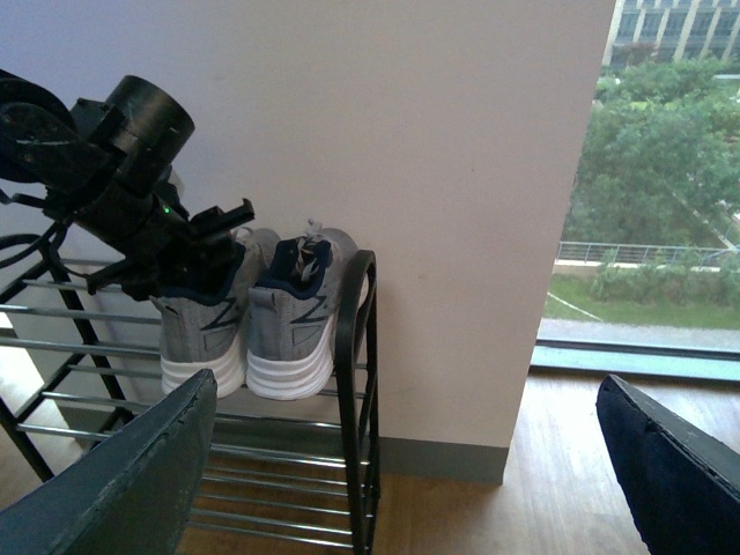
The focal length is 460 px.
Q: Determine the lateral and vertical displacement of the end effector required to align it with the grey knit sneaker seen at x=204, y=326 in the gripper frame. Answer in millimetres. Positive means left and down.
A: 160, 174
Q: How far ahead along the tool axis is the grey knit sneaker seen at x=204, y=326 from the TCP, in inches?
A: 10.5
